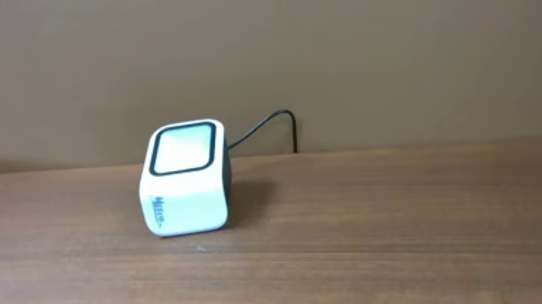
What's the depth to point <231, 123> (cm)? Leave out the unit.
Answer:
65.1
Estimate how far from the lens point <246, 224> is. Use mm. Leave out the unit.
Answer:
498
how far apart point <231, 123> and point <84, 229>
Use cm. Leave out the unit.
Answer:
23.1
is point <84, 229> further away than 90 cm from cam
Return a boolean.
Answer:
false
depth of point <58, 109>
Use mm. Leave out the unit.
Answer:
708
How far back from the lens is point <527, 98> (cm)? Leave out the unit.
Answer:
53.9
